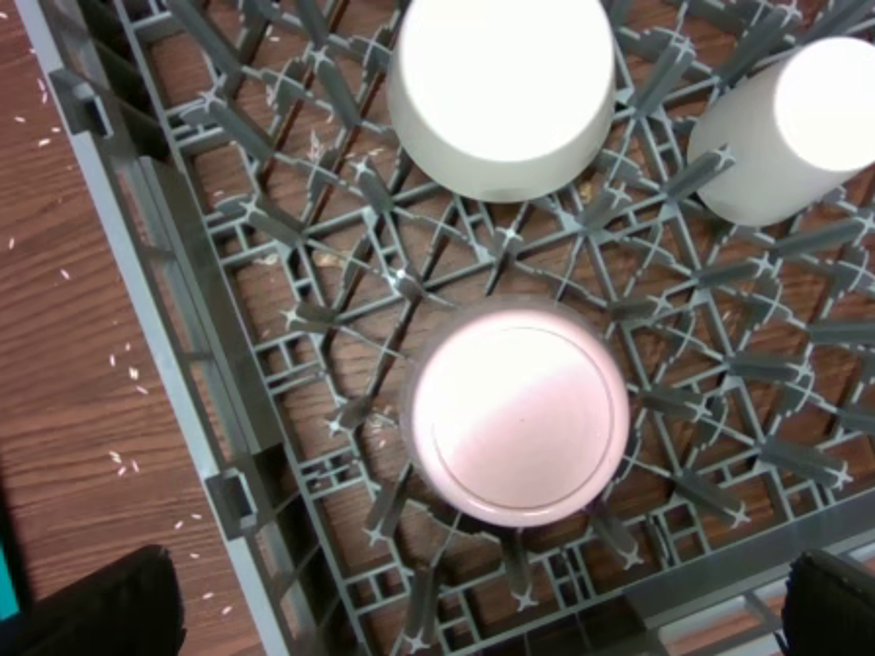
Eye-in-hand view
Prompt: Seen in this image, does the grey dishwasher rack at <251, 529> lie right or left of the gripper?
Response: left

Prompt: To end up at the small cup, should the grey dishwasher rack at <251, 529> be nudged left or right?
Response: right

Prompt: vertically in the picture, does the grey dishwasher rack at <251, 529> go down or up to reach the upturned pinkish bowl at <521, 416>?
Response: up

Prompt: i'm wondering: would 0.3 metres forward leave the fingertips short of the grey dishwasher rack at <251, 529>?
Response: No.

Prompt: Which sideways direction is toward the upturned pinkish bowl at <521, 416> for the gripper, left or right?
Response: right

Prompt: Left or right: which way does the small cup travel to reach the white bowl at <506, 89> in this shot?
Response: left

